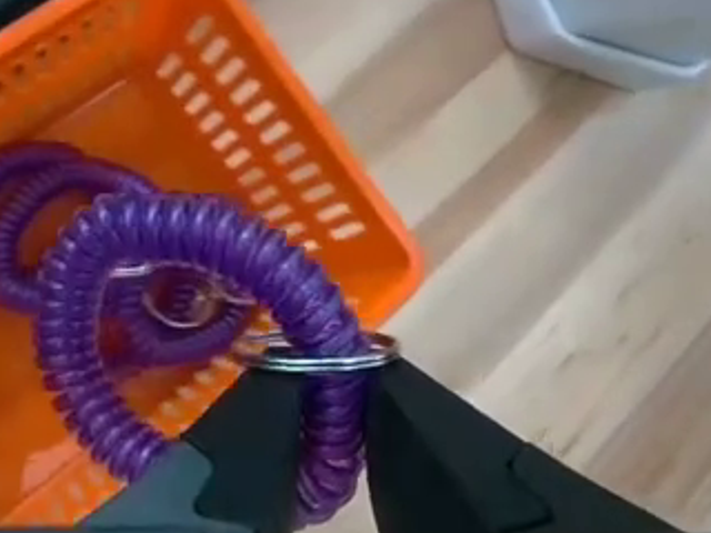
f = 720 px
how far between the spot at [1, 514] and the spot at [356, 460]
(Unit: mm) Answer: Approximately 148 mm
Estimate depth: the spot at [58, 343]. (Unit: mm) Answer: Approximately 100 mm
Compute the norm of the vector from the spot at [58, 343] to the spot at [274, 454]. (Unit: mm) Answer: Approximately 46 mm
Let me know the depth of the spot at [3, 403]. (Unit: mm) Answer: Approximately 198 mm
Taking the spot at [329, 463] as the closer one, how much farther is the spot at [1, 514] in mm? Answer: Approximately 99 mm
Which has the larger depth value, the spot at [274, 454] or the spot at [356, 460]? Answer: The spot at [356, 460]
Could you estimate how far the spot at [303, 354] is from the camera in mm? Answer: Approximately 96 mm
